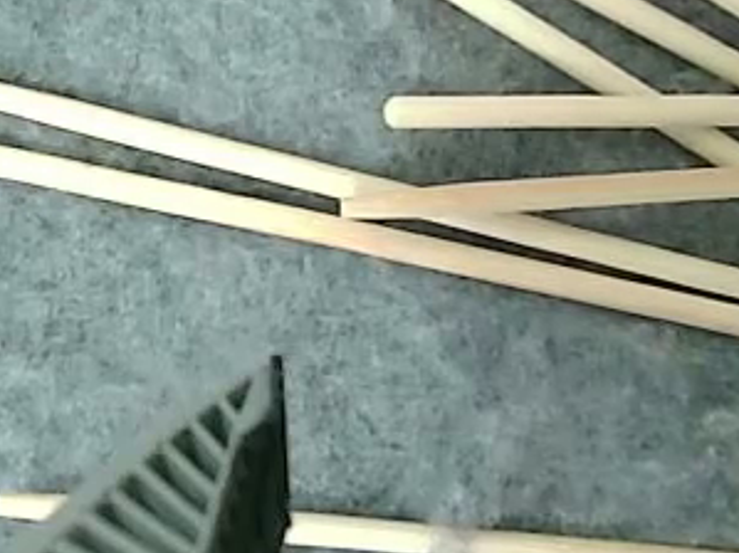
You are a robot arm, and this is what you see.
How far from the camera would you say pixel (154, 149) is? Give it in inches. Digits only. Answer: 7.2
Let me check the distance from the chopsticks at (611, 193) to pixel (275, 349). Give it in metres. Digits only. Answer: 0.062
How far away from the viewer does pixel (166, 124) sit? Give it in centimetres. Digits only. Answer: 18.4
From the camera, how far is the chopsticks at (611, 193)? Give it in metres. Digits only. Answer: 0.183
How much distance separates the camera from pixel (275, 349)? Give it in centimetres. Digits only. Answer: 19.0
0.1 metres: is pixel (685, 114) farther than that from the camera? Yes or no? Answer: Yes.
